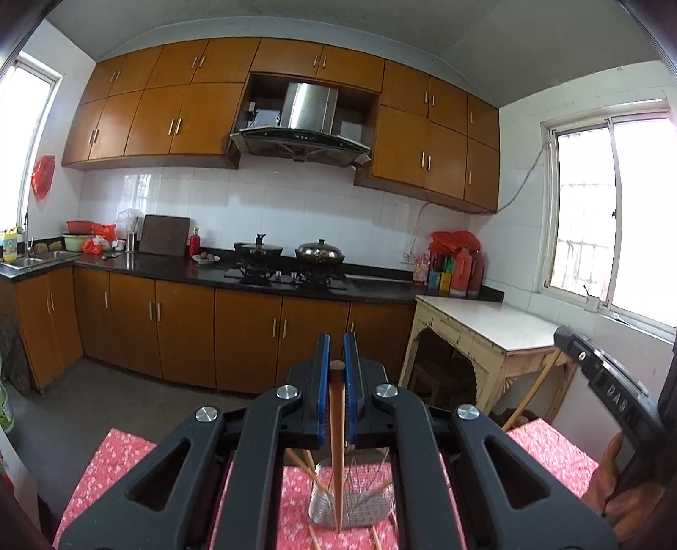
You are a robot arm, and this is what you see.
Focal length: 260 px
Judge whether the spot at pixel 173,130 lies more than 2.7 m away from the camera. True or false? False
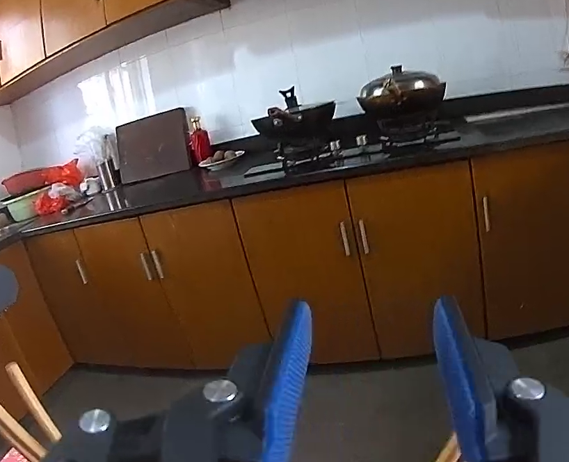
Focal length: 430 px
Judge whether the spot at pixel 380,62 lies more than 0.72 m away from the camera. True or false? True
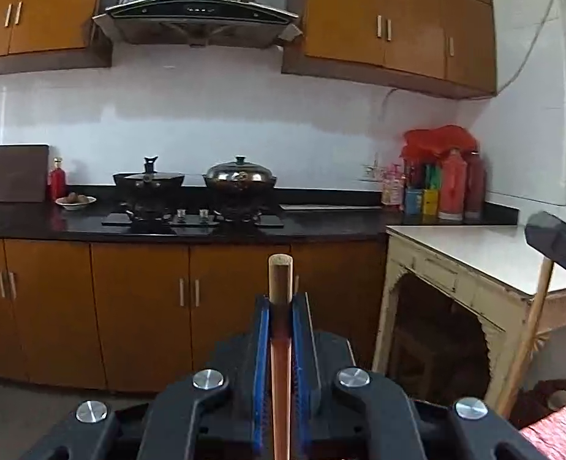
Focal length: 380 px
Judge whether the spot at pixel 313,8 lies more than 0.98 m away from the camera. True or false? True
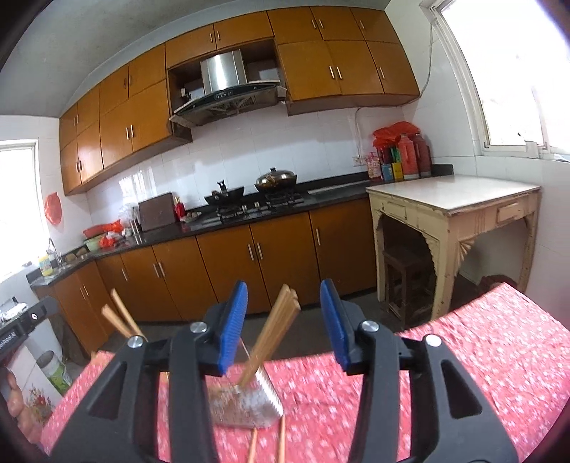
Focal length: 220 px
Judge whether the spot at pixel 161,202 lies more than 3.3 m away from the camera. True or false? False
